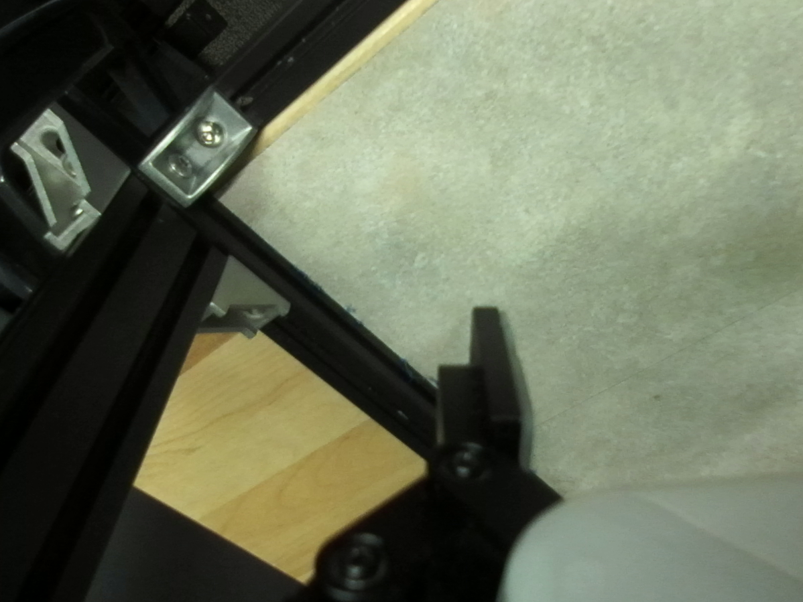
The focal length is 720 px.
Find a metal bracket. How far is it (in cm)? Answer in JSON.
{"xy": [203, 144], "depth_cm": 23.0}
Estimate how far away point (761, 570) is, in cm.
7.1
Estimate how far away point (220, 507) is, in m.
0.361
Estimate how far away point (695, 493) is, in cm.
8.0
